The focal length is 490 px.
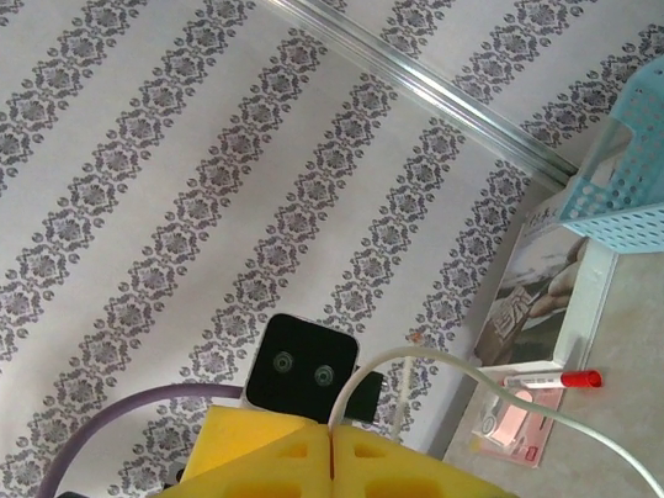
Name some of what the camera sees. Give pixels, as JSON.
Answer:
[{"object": "whitish cord", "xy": [462, 363]}]

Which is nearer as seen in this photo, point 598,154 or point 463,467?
point 598,154

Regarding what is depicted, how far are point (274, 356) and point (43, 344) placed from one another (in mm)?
582

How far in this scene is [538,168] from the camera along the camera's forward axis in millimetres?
813

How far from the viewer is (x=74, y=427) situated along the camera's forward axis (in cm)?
63.3

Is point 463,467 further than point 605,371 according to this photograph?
Yes

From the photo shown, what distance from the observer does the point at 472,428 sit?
2.058 ft

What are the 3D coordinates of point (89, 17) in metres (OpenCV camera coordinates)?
(-0.363, -0.345, 0.728)

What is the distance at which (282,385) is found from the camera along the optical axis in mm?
196

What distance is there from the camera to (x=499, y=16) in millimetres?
638

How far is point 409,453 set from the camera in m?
0.077

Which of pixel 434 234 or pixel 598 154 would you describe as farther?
pixel 434 234

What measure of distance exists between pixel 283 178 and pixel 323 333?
1.850 ft

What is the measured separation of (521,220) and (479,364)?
30.5 centimetres

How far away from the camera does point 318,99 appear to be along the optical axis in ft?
2.560

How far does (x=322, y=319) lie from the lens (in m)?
0.723

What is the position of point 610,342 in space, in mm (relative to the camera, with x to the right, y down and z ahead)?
(279, 93, 481)

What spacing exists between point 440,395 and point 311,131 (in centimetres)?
45.5
